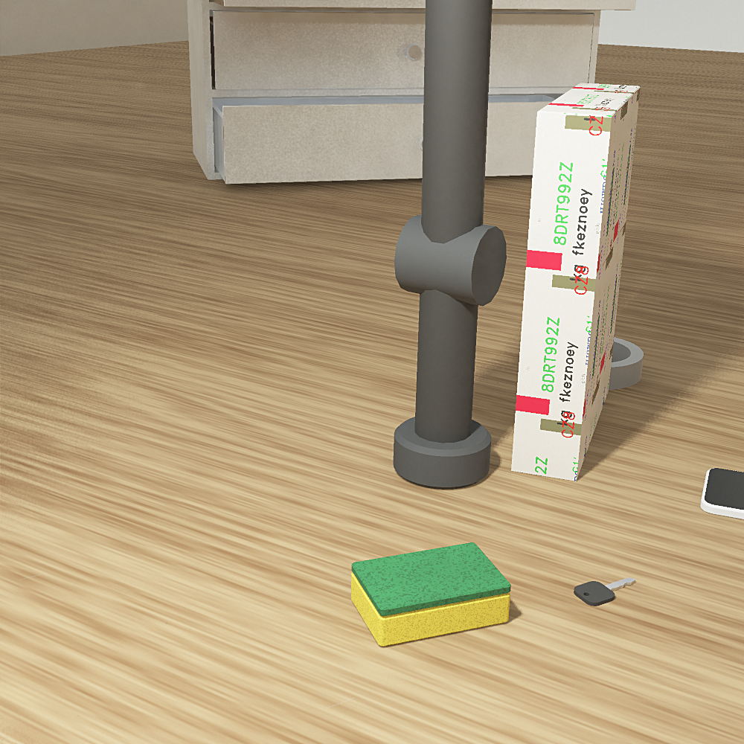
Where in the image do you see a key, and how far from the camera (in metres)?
(600,591), 0.727 metres

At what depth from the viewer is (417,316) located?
1.280m

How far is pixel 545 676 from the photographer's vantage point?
0.645 meters

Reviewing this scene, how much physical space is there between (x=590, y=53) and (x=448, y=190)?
1436 mm

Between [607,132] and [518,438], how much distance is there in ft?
0.838

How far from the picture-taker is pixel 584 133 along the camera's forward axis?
0.789 m

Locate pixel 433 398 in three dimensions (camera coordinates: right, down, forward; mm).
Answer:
(48, 21, 856)

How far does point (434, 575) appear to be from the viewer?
0.694 m

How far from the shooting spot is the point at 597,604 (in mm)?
716

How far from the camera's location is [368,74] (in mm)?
2006

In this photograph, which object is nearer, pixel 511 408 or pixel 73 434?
pixel 73 434

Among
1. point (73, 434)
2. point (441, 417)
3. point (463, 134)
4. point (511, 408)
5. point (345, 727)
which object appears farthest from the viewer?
point (511, 408)

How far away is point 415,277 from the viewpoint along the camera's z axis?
2.706 ft

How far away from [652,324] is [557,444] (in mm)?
443

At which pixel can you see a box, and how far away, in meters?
(572, 274), 0.827 meters

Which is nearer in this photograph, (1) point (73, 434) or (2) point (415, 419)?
(2) point (415, 419)

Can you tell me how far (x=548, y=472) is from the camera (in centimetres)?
89.0

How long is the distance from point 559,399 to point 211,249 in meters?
0.804

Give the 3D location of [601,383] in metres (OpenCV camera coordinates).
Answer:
(0.209, 0.010, 0.986)
